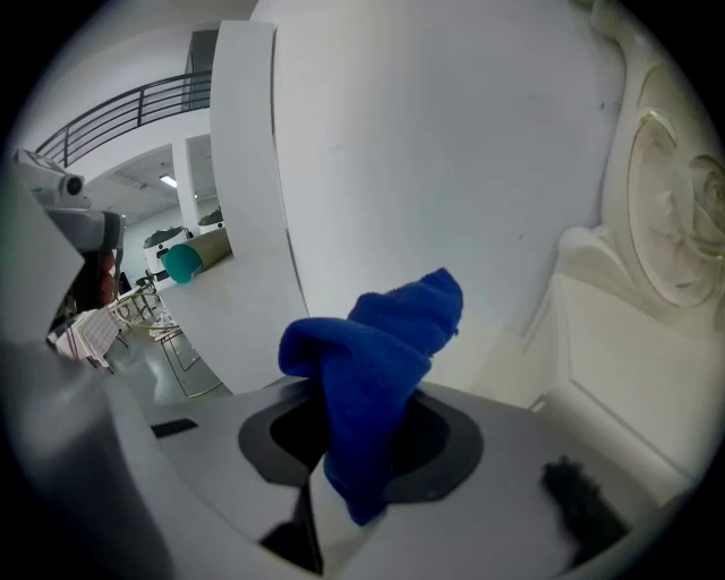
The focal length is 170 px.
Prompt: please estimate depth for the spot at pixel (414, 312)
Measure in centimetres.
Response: 7.4 centimetres

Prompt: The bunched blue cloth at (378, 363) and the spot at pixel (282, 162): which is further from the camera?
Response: The spot at pixel (282, 162)

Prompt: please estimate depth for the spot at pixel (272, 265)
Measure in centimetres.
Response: 71.1 centimetres

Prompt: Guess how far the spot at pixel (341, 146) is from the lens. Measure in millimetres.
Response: 278 millimetres

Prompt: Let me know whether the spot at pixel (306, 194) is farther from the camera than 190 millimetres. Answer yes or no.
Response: Yes

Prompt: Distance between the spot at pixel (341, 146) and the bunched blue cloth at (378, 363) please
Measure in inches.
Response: 15.2 inches

